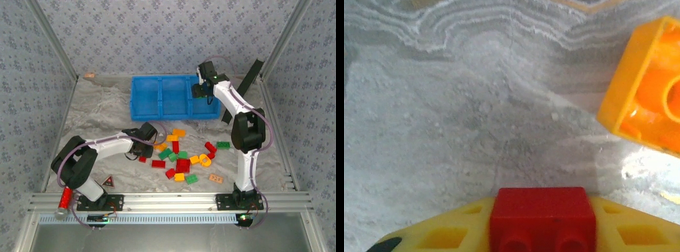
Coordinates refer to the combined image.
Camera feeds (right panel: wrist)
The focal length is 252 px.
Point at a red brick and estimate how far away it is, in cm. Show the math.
Position in the image: (542, 223)
Endpoints: (489, 229), (595, 229)
Apparent size = 595 − 489 = 106 px
Actual size ≈ 3.1 cm
Depth = focal length × actual size / apparent size = 252 × 3.1 / 106 = 7.4 cm
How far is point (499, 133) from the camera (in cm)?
8.8
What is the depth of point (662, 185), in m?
0.093
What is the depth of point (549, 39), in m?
0.082
